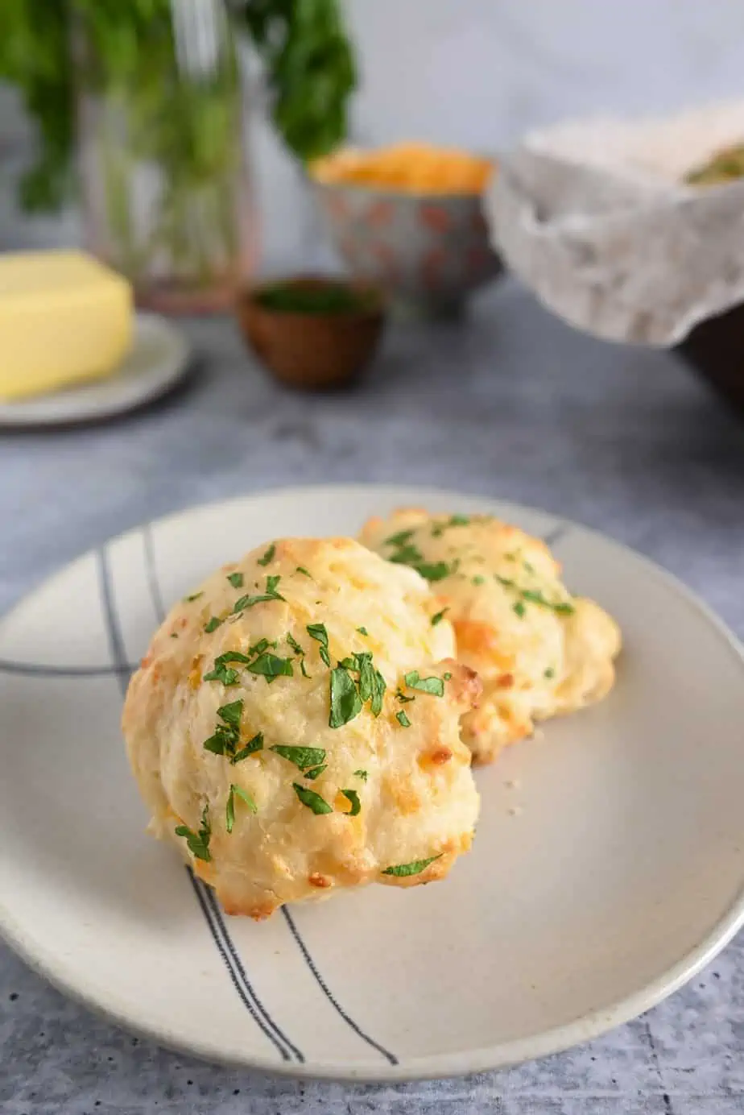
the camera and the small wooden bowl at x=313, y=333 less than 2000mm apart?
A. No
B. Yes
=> B
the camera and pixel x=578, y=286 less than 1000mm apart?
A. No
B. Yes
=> B
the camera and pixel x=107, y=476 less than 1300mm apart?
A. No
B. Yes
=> B
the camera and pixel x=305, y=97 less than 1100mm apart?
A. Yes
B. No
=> A
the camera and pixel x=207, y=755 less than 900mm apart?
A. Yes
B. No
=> A
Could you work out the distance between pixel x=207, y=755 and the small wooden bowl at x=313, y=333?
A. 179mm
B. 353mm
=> B
